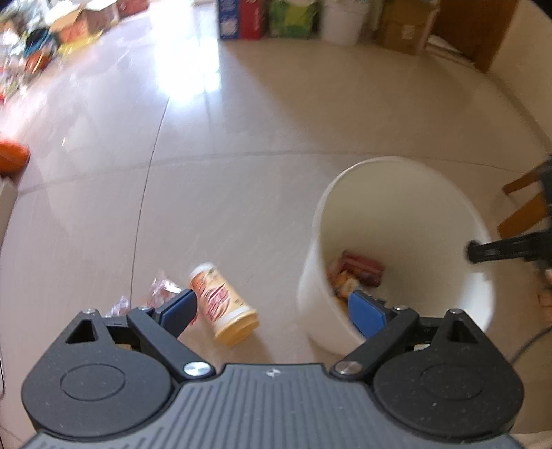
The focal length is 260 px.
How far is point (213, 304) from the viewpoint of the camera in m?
0.388

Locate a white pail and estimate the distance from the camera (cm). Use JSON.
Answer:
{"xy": [341, 20], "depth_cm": 91.0}

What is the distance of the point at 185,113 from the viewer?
666mm

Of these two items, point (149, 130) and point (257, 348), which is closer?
point (257, 348)

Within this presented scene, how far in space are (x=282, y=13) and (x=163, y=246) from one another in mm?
1171

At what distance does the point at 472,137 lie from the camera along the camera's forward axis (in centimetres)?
78.5

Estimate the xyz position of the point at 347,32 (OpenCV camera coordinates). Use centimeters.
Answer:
(38.5, -100.7, 97.0)

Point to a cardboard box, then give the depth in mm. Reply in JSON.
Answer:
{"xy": [403, 29], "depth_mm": 979}

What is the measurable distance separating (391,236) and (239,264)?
279 millimetres

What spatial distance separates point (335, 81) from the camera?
810 mm

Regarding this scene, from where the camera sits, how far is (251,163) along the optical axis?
596 mm

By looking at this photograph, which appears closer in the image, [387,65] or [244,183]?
[244,183]

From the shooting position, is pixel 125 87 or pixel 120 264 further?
pixel 125 87

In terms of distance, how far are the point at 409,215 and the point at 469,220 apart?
0.093 m

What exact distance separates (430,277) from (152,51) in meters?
1.303

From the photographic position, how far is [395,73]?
925 millimetres

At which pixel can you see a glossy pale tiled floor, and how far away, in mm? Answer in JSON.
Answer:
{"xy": [262, 113], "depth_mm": 684}

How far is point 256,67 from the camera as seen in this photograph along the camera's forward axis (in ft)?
2.657

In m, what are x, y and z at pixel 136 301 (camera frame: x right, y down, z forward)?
(-0.261, 0.134, 0.440)

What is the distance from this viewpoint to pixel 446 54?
128.5 cm
